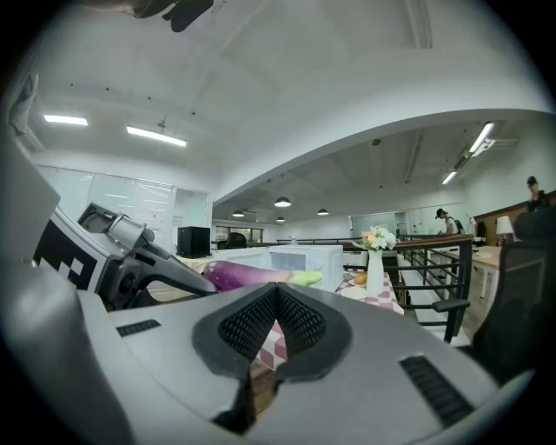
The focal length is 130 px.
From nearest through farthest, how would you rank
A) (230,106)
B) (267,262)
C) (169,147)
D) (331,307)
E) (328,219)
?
(331,307) → (267,262) → (230,106) → (169,147) → (328,219)

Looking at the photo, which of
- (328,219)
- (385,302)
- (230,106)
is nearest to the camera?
(385,302)

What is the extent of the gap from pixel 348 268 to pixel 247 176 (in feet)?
7.679

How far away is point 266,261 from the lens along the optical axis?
0.856 metres

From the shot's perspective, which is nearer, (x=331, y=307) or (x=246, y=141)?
(x=331, y=307)

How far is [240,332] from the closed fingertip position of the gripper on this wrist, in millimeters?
49

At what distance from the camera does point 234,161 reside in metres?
3.000

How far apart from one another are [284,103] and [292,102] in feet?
0.518

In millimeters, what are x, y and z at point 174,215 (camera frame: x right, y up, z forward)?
(-2992, 144, 3166)

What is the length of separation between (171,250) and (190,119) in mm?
3276

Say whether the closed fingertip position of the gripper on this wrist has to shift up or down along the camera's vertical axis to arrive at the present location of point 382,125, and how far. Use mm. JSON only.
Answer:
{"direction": "up", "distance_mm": 1022}

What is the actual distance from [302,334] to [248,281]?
0.103m

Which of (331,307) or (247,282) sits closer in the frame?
(331,307)

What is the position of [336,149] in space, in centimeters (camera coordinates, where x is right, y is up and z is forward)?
(72.6, 88.4, 145.8)

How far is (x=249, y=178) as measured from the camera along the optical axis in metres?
2.458

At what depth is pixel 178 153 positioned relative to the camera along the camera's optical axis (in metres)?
2.891

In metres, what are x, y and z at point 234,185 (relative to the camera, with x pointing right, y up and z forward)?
(-1.032, 0.797, 2.880)

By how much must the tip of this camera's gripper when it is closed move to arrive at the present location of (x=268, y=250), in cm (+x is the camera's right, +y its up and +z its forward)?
(-6.2, -15.6, 77.4)

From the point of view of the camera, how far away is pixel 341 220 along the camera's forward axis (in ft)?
18.616

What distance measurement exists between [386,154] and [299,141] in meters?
2.854

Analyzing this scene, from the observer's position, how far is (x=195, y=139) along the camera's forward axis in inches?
109.70

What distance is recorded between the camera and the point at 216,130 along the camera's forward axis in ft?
8.628

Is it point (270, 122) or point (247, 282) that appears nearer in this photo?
point (247, 282)

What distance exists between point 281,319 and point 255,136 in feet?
9.861

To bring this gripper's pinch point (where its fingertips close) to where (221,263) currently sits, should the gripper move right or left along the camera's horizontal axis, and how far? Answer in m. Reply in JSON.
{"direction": "left", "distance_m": 0.079}

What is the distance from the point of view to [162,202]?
2.712 m

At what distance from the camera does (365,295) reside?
538 millimetres
